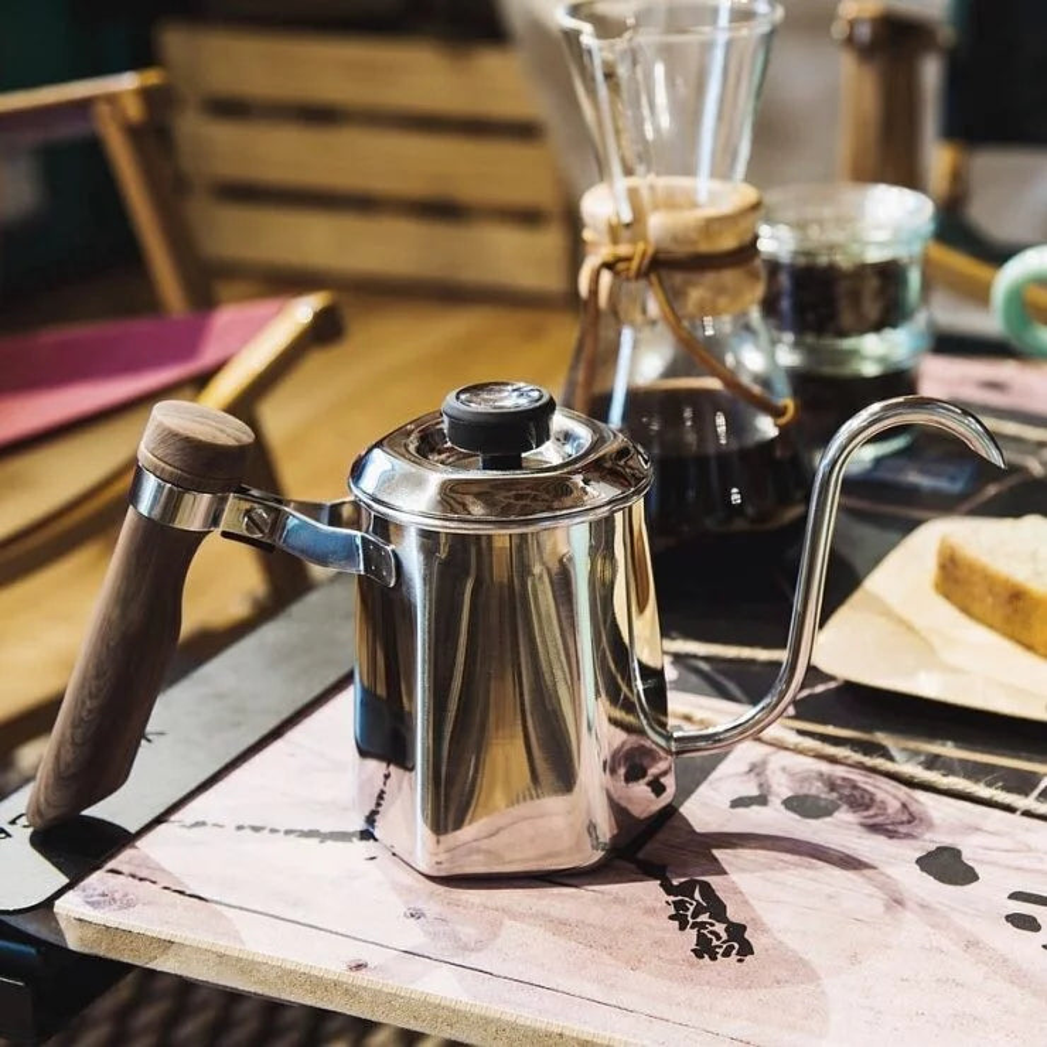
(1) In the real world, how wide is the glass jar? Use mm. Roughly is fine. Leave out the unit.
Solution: 65
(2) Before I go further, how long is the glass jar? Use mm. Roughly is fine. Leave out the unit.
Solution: 112
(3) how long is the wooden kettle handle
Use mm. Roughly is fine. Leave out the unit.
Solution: 131
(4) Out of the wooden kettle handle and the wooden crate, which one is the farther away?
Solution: wooden crate
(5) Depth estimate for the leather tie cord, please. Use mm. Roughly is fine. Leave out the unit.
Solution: 833
